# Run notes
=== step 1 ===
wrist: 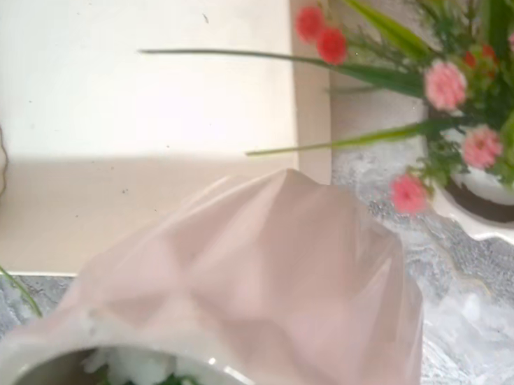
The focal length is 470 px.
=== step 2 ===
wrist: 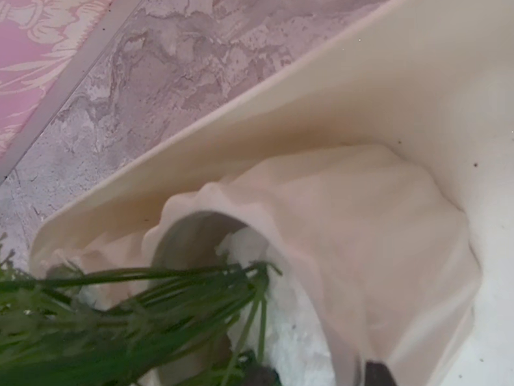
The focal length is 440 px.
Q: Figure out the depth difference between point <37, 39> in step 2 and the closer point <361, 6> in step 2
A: 0.175 m
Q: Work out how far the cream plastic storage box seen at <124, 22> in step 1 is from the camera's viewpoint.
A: 0.338 m
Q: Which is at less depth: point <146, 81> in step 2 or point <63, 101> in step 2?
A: point <146, 81> in step 2
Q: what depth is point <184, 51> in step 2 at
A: 0.250 m
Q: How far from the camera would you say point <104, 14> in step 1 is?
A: 0.345 m
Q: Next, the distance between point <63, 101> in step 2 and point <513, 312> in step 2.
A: 0.354 m
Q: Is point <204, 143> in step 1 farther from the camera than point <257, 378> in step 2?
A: yes
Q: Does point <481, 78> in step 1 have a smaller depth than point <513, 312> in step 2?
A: yes
